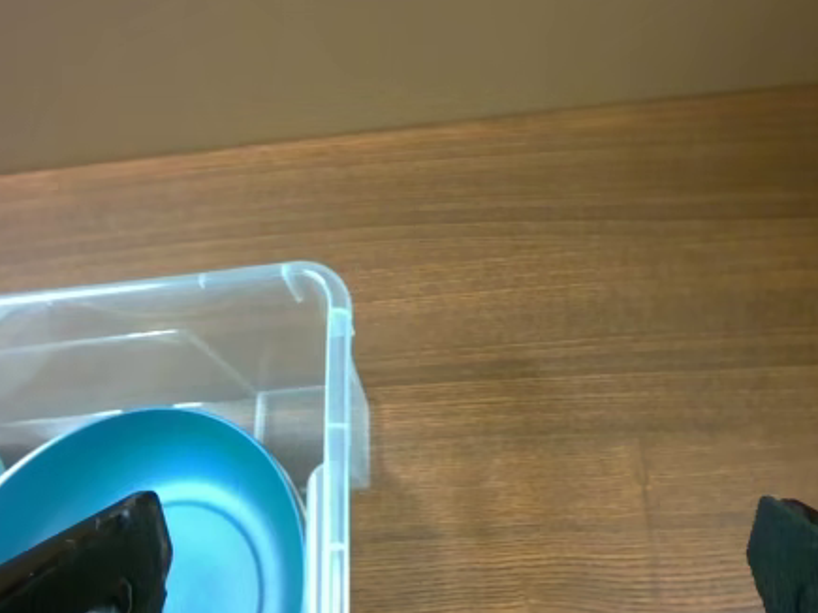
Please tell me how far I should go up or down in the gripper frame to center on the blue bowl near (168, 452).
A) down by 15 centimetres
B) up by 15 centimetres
A
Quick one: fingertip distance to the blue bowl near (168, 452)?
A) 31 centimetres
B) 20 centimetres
A
